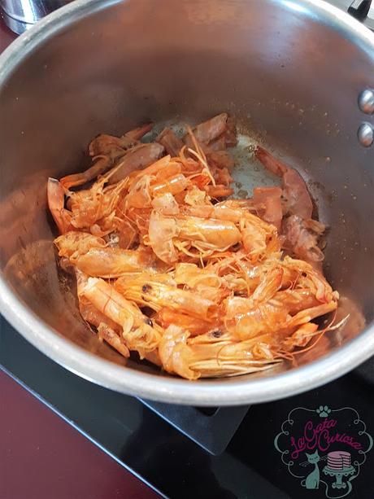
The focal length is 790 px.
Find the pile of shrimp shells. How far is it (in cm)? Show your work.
Location: (174, 335)
Edge pixels: (167, 369), (237, 135)
Size in pixels = sqrt((237 - 167)**2 + (369 - 135)**2) = 244 px
Real size ~ 14.5 cm
Distance from the camera = focal length * real size / size in pixels = 790 * 14.5 / 244 = 46.9 cm
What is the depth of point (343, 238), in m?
0.545
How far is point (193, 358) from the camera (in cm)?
45.8
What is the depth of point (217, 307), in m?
0.492
